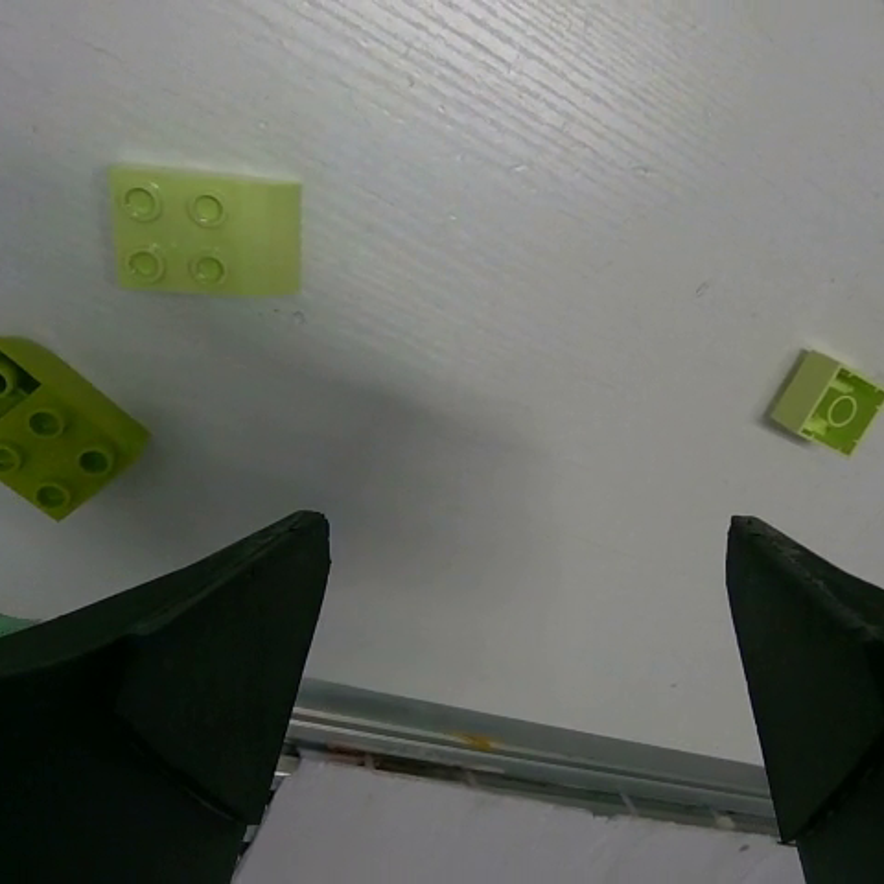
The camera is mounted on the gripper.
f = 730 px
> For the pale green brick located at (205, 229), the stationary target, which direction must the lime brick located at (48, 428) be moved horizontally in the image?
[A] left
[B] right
[B] right
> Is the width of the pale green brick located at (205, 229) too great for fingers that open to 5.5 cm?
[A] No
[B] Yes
[A] No
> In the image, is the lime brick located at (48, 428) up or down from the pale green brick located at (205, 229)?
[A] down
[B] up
[A] down
